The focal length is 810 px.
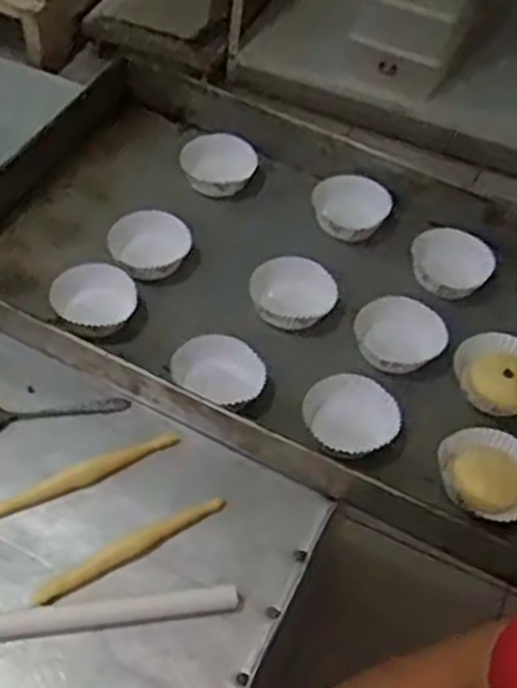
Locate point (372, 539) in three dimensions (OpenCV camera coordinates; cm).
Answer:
(10.0, 17.3, 71.3)

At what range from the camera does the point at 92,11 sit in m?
2.445

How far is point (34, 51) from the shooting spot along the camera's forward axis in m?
2.485

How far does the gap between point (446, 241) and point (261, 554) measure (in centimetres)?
40.8

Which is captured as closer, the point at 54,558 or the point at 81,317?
the point at 54,558

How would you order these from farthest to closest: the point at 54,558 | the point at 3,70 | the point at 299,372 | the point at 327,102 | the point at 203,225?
1. the point at 327,102
2. the point at 3,70
3. the point at 203,225
4. the point at 299,372
5. the point at 54,558

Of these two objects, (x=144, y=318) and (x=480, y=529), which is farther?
(x=144, y=318)

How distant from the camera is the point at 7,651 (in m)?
0.600

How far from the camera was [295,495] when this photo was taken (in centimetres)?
72.8

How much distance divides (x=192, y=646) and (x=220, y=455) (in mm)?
183

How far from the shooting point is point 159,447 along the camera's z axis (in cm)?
73.7

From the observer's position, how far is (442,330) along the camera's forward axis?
2.752 feet

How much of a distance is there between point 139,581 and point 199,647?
0.073 metres

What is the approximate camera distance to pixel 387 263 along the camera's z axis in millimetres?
925

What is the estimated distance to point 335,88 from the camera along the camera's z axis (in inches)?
97.04

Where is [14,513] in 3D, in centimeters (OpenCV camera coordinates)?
(-21.3, 14.8, 67.5)

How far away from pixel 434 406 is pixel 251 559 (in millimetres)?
237

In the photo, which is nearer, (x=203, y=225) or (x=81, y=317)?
(x=81, y=317)

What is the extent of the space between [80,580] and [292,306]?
376 mm

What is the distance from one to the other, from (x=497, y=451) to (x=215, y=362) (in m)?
0.270

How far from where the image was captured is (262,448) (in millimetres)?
720

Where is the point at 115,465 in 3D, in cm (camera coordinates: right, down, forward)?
(-12.9, 11.0, 71.4)

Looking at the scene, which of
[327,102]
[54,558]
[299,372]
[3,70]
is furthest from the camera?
[327,102]
